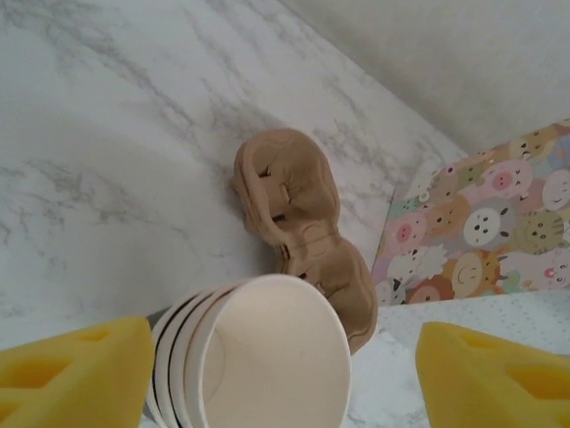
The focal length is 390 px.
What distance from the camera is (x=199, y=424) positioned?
0.15m

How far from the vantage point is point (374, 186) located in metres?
0.54

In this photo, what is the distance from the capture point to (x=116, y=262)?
0.955 feet

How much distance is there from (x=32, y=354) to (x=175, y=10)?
0.40 meters

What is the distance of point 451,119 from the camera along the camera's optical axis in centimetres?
72.8

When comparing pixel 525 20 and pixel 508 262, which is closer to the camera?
pixel 508 262

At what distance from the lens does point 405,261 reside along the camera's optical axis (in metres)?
0.46

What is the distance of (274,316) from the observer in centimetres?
22.4

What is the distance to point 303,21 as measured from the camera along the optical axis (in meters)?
0.53

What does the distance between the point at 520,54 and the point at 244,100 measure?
1.452 feet

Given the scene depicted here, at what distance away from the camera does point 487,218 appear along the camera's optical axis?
1.327ft

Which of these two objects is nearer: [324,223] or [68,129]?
[68,129]

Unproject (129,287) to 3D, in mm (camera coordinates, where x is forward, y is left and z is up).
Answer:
(293, 120, -56)

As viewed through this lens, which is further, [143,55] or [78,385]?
[143,55]

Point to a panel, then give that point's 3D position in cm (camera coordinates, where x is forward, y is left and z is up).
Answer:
(490, 232), at (39.3, -21.0, -1.9)

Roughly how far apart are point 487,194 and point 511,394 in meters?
0.41

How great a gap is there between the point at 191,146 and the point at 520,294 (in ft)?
1.06

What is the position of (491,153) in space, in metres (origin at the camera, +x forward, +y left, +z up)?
(0.458, -0.246, 0.072)
